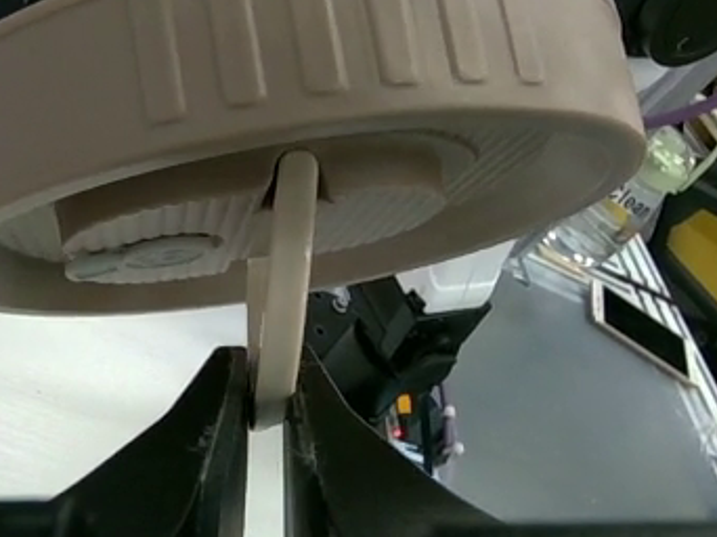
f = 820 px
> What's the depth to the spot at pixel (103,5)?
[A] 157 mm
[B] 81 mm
[B] 81 mm
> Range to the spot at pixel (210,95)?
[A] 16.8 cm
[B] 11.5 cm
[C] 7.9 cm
[C] 7.9 cm
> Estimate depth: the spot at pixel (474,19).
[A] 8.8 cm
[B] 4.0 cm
[A] 8.8 cm
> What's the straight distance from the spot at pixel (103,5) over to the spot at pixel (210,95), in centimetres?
1.5 cm
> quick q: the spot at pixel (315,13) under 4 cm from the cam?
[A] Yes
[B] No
[B] No
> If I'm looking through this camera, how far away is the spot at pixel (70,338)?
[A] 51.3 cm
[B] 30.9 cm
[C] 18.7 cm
[A] 51.3 cm
